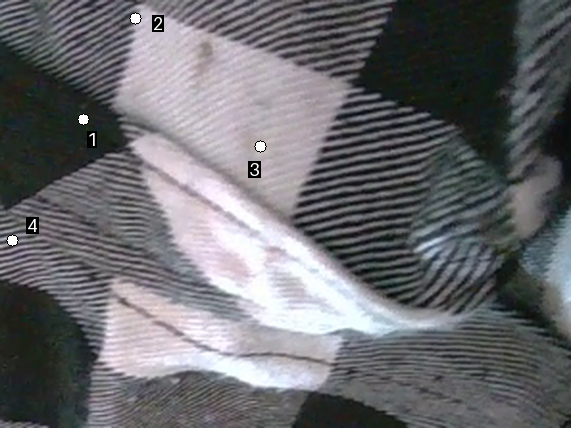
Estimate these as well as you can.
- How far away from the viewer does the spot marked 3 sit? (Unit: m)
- 0.094 m.
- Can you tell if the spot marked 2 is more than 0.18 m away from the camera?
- No.
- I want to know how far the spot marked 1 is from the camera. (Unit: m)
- 0.111 m.
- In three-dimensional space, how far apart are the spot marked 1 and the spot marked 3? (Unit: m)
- 0.032 m.
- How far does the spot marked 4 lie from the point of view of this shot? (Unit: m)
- 0.130 m.
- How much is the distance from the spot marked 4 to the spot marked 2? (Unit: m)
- 0.050 m.
